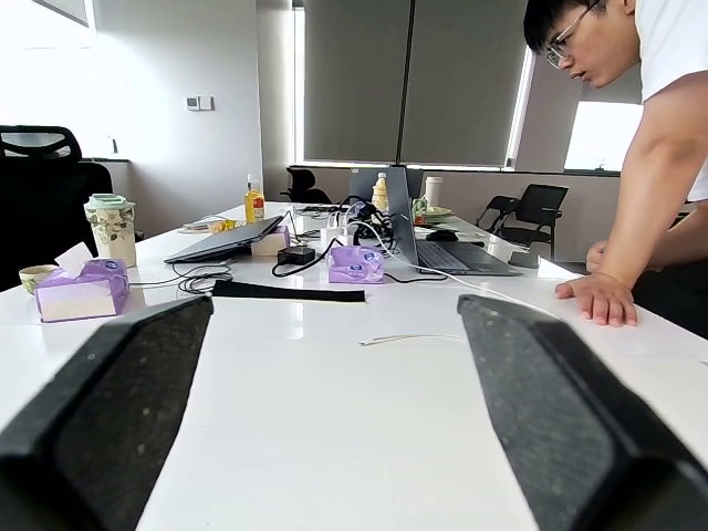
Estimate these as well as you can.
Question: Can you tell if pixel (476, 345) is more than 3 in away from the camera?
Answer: yes

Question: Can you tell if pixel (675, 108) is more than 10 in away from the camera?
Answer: yes

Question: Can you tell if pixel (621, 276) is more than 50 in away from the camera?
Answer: no

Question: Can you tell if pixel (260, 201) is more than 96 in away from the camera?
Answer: no

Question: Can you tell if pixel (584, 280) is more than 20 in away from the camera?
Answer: yes

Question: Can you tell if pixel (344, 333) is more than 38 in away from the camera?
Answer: no

